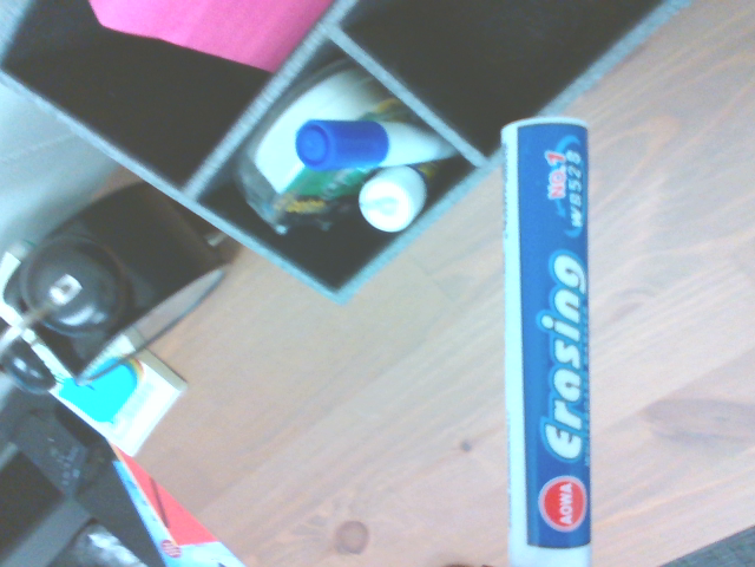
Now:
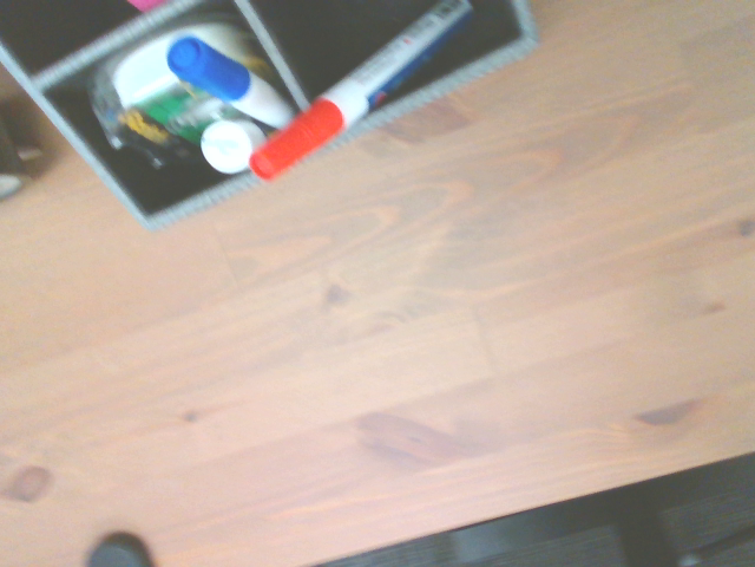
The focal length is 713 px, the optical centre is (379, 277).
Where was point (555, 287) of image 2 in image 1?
out of view
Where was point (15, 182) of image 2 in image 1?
[219, 272]
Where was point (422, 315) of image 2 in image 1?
[668, 281]
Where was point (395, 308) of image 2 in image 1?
[633, 282]
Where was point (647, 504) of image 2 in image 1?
out of view
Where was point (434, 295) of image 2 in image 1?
[676, 255]
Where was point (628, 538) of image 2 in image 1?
out of view
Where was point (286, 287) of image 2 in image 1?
[502, 293]
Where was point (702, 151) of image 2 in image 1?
out of view
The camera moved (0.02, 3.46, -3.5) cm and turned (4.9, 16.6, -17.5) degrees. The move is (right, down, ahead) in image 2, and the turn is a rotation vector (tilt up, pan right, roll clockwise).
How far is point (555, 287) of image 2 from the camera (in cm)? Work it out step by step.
In image 1: out of view, so can't triangulate
Depth ≈ 37.2 cm
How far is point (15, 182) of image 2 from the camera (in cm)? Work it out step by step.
In image 1: (219, 272)
Lens distortion: small
Without the rotation = (219, 272) rotated by (-4.9, -16.6, 17.5) degrees = (-16, 248)
Shift in y = 248 − 182 = 66 px
Pixels from centre = 248 − 277 = -29 px
Depth = (focal length × move down − pixels from centre × move ahead) ÷ shift = (713 × 3.46 − (-29) × (-3.5)) ÷ 66 = (2466.98 − 101.5) ÷ 66 = 2365.48 ÷ 66 = 35.8 cm
